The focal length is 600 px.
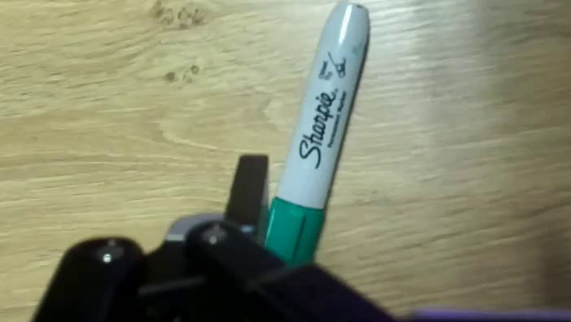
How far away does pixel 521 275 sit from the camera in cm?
24.6

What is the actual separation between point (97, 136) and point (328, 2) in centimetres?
12.1

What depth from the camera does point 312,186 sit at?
0.250 meters

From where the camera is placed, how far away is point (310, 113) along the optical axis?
24.8 cm

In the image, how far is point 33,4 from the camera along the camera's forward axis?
0.278m

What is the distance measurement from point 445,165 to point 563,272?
6.4 centimetres

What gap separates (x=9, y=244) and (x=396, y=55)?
198 mm

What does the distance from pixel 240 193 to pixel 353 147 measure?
0.415ft

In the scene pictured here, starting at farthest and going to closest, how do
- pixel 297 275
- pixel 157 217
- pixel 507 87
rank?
pixel 157 217 > pixel 507 87 > pixel 297 275

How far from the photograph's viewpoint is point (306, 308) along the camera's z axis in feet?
0.292

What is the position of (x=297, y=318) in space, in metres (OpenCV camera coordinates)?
(0.002, 0.022, 0.087)

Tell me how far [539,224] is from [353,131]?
0.085 meters

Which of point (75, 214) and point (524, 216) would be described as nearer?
point (524, 216)

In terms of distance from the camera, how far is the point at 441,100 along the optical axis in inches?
9.74

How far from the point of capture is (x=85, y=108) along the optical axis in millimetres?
276

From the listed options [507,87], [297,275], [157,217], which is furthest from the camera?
[157,217]

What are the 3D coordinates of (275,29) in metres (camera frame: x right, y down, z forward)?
(-0.004, -0.057, 0.258)

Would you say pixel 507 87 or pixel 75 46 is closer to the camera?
pixel 507 87

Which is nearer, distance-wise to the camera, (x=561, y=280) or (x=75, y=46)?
(x=561, y=280)

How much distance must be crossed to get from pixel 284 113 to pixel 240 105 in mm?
20

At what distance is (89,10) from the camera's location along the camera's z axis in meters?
0.273

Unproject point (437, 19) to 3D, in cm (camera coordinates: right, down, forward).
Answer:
(6.4, -6.0, 24.6)

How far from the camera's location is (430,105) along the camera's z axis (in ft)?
0.815
